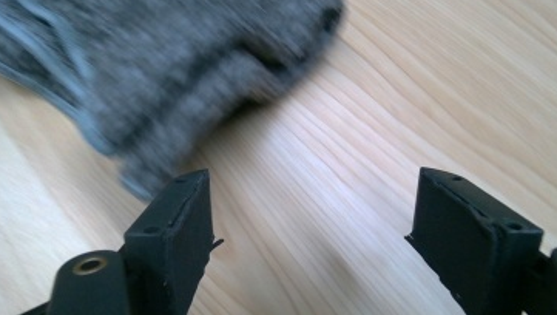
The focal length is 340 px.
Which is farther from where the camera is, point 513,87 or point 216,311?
point 513,87

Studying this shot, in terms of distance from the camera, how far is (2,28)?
0.520 ft

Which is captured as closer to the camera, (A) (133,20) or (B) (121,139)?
(B) (121,139)

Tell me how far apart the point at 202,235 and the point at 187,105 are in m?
0.075

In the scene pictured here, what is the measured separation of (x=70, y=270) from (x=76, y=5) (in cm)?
14.8

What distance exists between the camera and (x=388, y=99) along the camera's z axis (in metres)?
0.168

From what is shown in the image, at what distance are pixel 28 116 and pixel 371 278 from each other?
15.8 cm

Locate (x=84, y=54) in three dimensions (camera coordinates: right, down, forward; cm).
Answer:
(-8.5, -4.5, 14.9)

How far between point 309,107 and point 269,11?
52mm

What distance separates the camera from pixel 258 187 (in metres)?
0.141

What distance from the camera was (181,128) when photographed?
142mm

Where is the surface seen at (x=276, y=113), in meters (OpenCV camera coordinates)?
(-0.001, -0.021, 0.160)

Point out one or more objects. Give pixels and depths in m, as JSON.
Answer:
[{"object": "folded grey cloth", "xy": [144, 67], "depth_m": 0.143}]

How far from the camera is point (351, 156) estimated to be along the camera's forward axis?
0.152 metres

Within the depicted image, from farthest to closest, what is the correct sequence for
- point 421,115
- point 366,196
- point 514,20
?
1. point 514,20
2. point 421,115
3. point 366,196

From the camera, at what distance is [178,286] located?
0.068 metres

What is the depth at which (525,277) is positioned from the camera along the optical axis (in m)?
0.065

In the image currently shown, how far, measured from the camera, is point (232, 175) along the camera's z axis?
142mm
